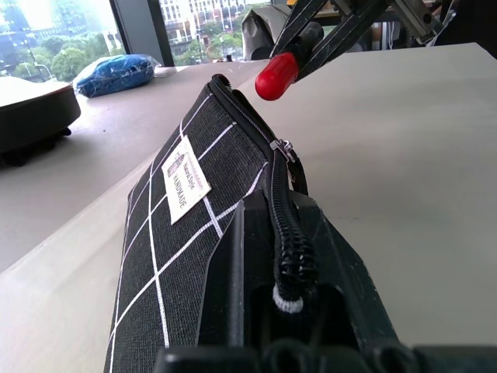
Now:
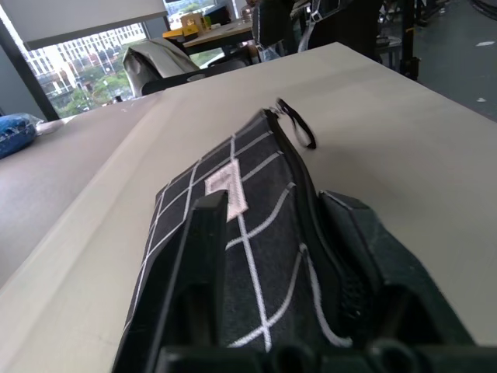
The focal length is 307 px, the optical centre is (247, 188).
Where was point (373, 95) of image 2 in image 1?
[492, 112]
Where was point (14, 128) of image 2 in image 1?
[137, 67]
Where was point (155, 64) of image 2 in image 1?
[271, 31]
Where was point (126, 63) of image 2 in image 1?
[244, 24]
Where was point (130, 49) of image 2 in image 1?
[252, 11]
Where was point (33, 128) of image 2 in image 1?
[152, 70]
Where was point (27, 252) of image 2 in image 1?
[125, 173]
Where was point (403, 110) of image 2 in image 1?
out of view
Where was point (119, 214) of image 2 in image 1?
hidden
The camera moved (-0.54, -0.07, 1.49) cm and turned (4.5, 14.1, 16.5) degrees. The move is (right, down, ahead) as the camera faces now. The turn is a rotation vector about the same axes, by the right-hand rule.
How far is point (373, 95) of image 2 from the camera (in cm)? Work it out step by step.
Same point in image 1: (492, 112)
Lens distortion: too large to triangulate
Depth by eye: about 36.5 cm
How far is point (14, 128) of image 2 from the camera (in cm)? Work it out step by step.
Same point in image 1: (137, 67)
Lens distortion: too large to triangulate
Depth by eye: about 54.7 cm
